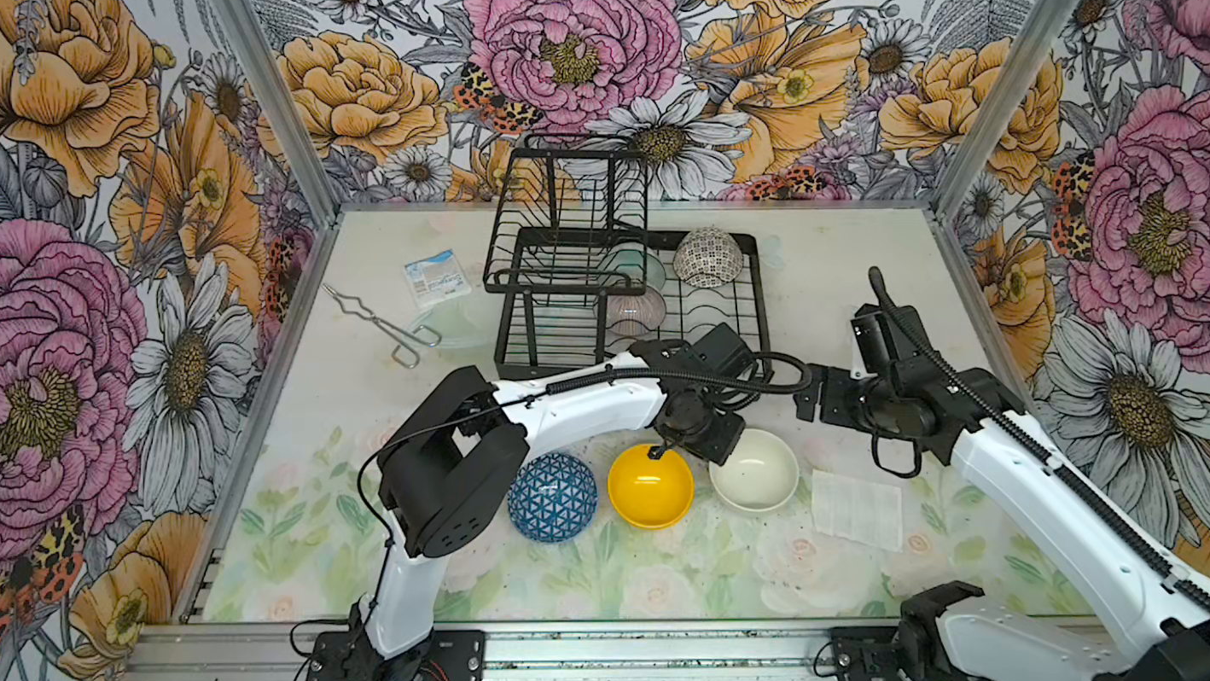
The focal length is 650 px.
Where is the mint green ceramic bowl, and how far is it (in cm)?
(634, 264), 81.8 cm
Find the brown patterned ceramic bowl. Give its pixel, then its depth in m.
(706, 257), 1.120 m
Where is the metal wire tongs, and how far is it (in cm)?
(406, 342), 104.8 cm
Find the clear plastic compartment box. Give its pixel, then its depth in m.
(858, 510), 0.872 m
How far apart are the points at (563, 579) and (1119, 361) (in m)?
0.784
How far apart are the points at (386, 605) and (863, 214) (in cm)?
103.6
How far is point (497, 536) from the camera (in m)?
0.854
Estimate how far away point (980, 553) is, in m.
0.841
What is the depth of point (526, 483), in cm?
86.3
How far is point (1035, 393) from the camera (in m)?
1.028
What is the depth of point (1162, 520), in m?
0.796
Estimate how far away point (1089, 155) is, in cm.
91.2
